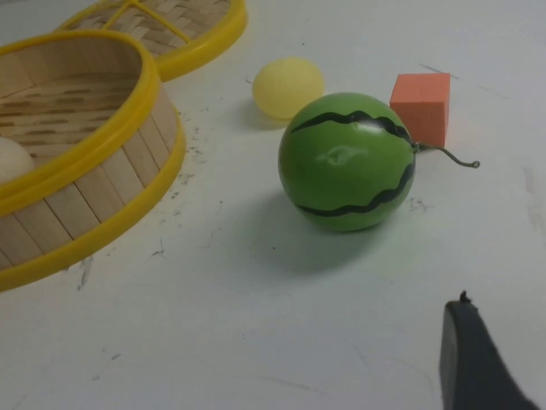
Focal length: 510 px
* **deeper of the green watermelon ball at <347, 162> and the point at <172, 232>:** The point at <172, 232>.
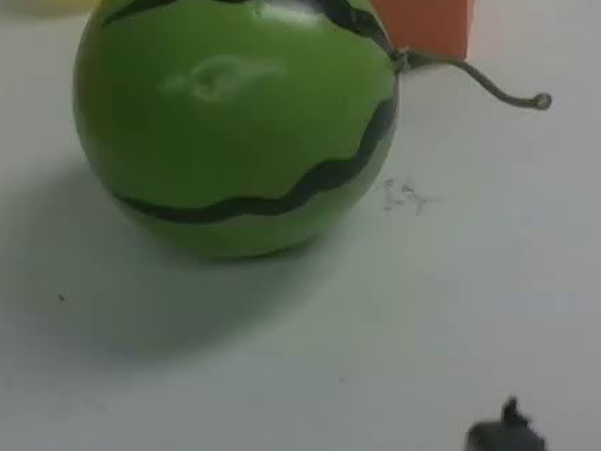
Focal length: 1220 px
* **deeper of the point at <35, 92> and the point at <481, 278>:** The point at <35, 92>.
